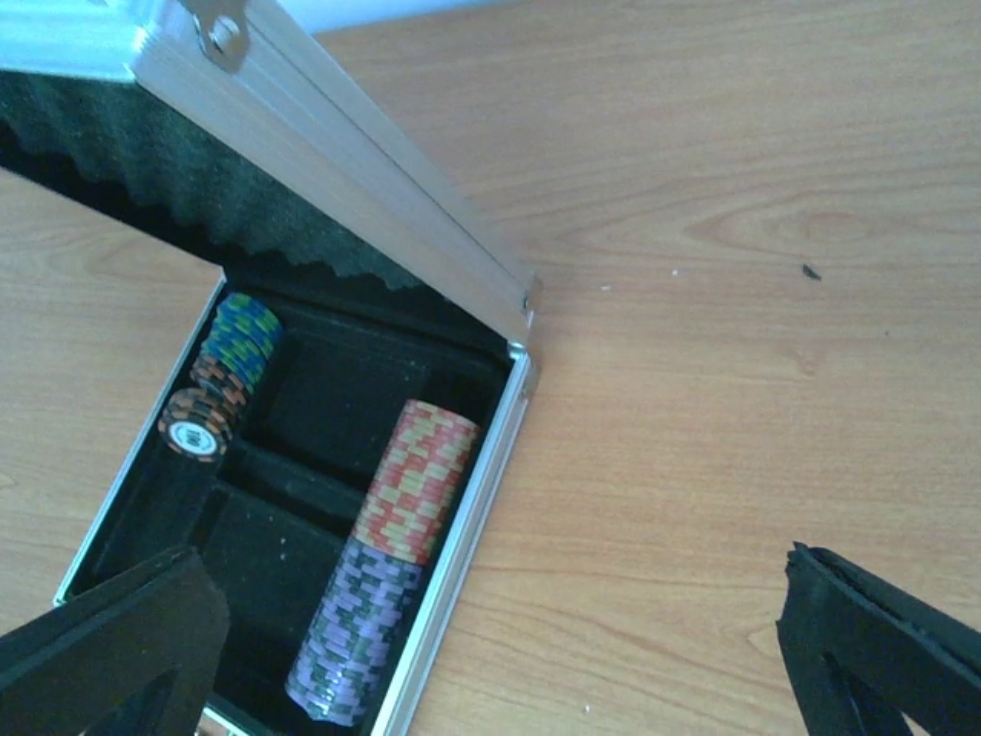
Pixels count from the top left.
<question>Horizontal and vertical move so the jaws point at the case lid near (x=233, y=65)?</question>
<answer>Left by 2.0 inches, up by 2.9 inches</answer>
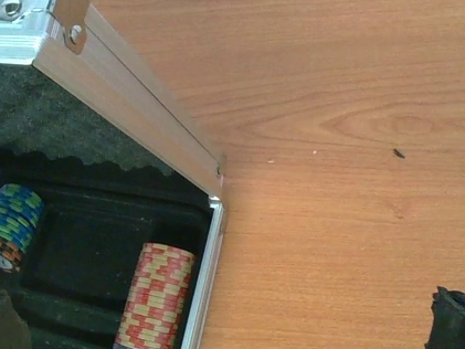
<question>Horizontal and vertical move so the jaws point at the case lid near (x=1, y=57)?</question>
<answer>Left by 2.6 inches, up by 1.8 inches</answer>
